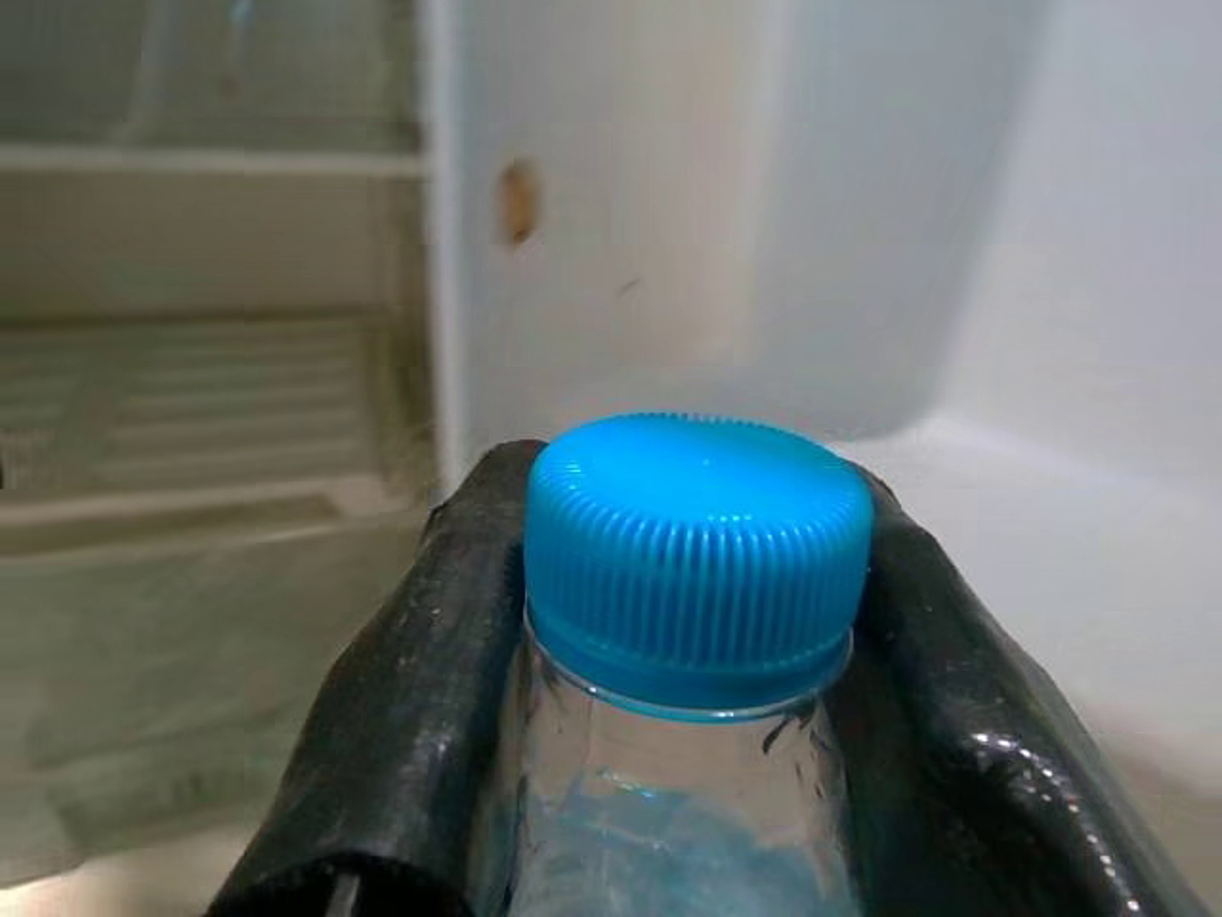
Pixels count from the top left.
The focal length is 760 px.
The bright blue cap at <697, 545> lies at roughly 5.8 centimeters from the camera.
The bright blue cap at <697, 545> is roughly 2.9 centimeters across.
